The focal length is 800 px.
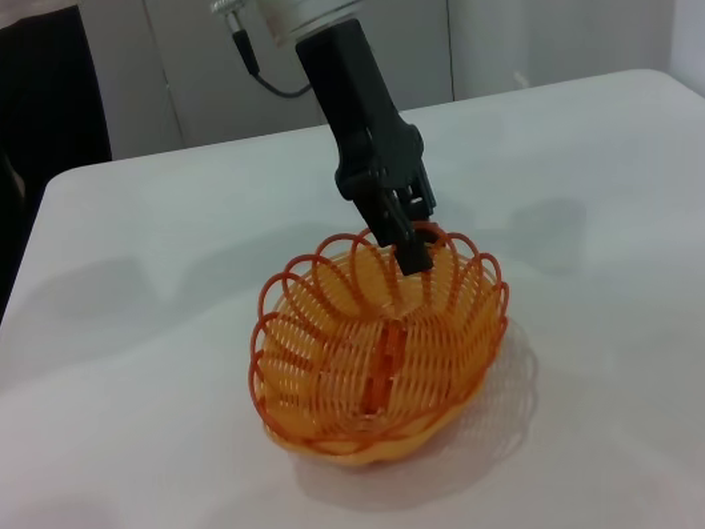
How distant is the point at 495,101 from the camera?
0.80 metres

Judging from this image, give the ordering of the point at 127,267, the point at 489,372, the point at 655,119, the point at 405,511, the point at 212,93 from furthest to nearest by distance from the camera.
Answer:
the point at 212,93
the point at 655,119
the point at 127,267
the point at 489,372
the point at 405,511

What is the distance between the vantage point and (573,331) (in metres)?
0.49

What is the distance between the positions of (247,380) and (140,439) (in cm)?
6.9

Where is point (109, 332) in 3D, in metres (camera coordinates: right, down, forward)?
(-0.159, 0.045, 0.539)

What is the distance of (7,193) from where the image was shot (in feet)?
4.51

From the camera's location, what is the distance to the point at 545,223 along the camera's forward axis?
599 mm

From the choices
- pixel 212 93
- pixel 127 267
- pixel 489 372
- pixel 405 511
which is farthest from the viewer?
pixel 212 93

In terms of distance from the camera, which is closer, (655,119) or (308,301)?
(308,301)

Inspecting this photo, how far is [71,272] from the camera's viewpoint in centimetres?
60.8

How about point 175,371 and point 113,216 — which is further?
point 113,216

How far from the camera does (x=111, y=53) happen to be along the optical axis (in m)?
1.69

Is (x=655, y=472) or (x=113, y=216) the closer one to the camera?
(x=655, y=472)

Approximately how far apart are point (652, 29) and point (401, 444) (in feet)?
2.06

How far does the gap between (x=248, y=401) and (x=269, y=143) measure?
0.36 m

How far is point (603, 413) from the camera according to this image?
1.411 ft

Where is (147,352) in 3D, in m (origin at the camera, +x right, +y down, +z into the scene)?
(-0.130, 0.056, 0.517)

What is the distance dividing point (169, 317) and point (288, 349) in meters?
0.13

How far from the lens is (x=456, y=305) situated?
475 mm

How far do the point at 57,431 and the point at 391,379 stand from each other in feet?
0.63

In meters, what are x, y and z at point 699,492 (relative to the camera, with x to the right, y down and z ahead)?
(0.166, 0.109, 0.381)

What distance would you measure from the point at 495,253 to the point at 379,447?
22.6 cm

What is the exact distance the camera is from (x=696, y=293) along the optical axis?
0.51 m
